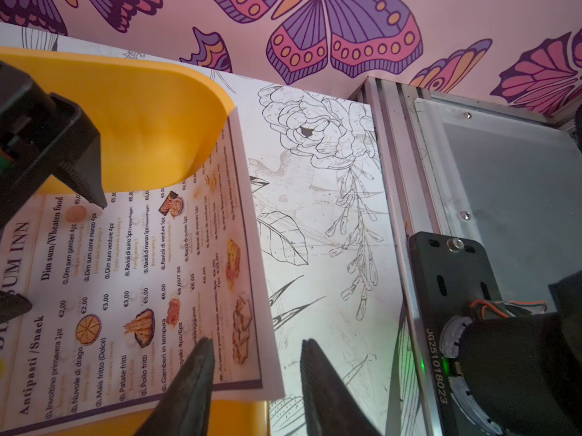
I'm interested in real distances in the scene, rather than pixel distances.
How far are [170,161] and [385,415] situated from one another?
0.24 metres

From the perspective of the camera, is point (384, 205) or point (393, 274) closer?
point (393, 274)

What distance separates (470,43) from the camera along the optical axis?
0.31 meters

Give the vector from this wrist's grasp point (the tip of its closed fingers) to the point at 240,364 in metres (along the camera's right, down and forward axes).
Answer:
(-0.009, 0.010, 0.009)

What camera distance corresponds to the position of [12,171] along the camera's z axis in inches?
2.95

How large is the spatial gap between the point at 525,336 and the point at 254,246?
0.16m

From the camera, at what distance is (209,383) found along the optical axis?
85 mm

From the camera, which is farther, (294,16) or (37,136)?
(294,16)

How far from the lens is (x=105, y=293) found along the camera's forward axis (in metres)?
0.15

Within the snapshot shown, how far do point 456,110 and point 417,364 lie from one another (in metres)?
0.31

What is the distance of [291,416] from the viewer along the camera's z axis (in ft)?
0.52

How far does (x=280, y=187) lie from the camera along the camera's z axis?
0.757ft

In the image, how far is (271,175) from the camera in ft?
0.77

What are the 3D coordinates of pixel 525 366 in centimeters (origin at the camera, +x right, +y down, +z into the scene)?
(12.7, 7.6, 15.4)

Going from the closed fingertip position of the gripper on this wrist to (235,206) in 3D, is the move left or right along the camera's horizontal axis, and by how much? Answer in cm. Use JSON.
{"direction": "left", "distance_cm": 1.8}

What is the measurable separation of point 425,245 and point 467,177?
4.77 inches

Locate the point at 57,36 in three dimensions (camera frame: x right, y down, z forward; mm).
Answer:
(-258, -189, 235)

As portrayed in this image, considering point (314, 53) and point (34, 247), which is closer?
point (34, 247)

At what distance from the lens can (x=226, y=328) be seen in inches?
4.74

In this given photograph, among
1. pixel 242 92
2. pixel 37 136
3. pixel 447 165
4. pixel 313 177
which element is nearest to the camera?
pixel 37 136

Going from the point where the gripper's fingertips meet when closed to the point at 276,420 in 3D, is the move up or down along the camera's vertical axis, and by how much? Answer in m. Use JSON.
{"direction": "down", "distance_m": 0.070}

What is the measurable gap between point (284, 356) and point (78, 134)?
169mm

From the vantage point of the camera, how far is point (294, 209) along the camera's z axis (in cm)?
22.4

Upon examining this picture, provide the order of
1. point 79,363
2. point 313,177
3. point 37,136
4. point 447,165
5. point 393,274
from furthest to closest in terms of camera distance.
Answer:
point 447,165 > point 313,177 > point 393,274 > point 79,363 > point 37,136

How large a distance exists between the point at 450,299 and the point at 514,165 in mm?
217

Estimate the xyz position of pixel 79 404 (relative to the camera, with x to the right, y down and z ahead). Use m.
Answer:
(-0.120, 0.100, 0.126)

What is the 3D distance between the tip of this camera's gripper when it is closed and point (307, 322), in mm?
97
